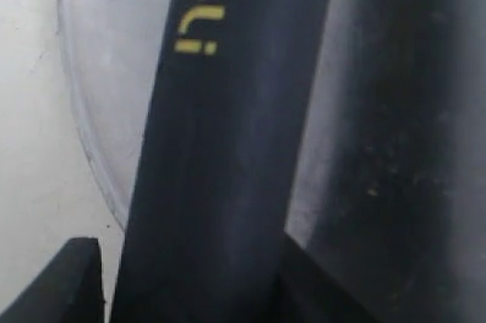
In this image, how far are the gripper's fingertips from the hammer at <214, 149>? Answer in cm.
4.1 centimeters from the fingertips.
